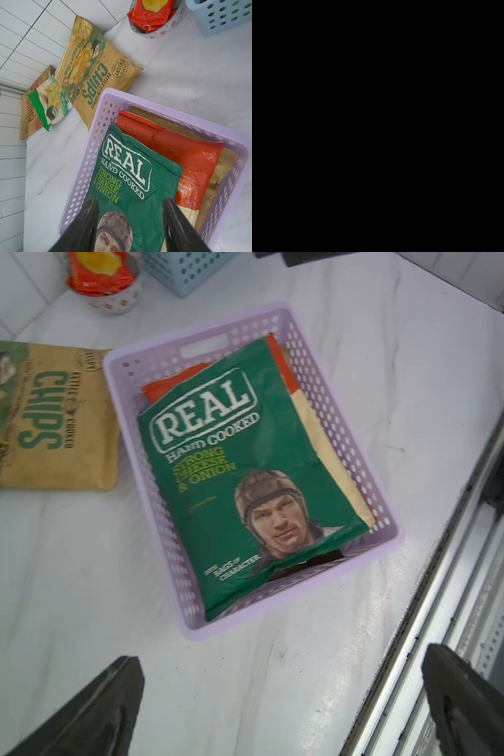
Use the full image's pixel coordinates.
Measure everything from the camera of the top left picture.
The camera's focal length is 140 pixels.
- Determine whether the orange bag at column 174, row 148 is within 30 centimeters of the end-effector fingertips. Reply YES or NO.
- YES
- Given the gripper's current pointing direction, how far ahead of the fingertips is the REAL bag at column 130, row 175?
- approx. 11.7 centimeters
- Robot self-check: advance 20 centimeters in gripper direction; still short of the cream bag at column 225, row 165? Reply YES or NO.
- NO
- Left or right of the claw is the cream bag at column 225, row 165?
- right
